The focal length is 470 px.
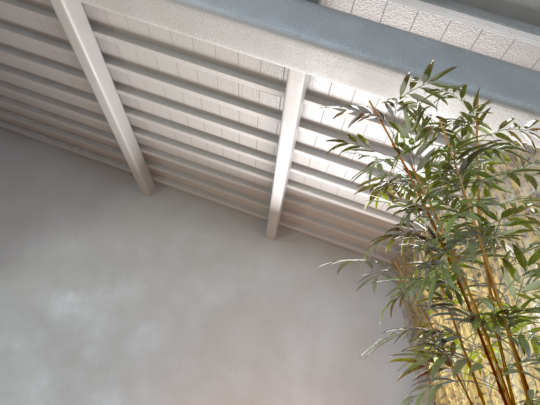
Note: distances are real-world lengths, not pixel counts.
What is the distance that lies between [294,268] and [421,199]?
4631 millimetres

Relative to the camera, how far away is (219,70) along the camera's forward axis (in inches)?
161

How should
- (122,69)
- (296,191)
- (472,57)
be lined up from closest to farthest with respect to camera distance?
(472,57) < (122,69) < (296,191)

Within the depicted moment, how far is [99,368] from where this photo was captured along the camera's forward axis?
6113 millimetres

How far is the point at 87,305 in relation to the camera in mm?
6430

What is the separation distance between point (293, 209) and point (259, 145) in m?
1.47

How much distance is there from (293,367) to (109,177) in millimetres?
3919

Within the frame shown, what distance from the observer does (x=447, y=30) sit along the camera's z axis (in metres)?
3.00

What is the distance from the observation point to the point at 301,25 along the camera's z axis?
272 cm

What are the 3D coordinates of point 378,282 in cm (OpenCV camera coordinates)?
(157, 116, 677)

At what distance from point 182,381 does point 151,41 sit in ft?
13.9

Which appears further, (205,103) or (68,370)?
(68,370)

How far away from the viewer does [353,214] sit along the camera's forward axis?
5.85 meters

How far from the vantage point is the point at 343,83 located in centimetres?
290

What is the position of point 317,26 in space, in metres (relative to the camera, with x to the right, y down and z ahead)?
(0.28, -1.03, 2.73)

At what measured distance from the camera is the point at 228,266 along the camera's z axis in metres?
6.75

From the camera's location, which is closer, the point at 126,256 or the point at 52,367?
the point at 52,367

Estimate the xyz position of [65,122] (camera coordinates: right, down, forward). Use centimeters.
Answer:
(-274, -107, 625)

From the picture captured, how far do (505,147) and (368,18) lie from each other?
5.02 feet

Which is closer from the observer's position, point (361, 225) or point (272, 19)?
point (272, 19)

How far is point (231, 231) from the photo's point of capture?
6964mm

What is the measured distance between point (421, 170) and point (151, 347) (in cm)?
420

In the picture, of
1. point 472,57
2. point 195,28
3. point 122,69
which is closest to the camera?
point 472,57
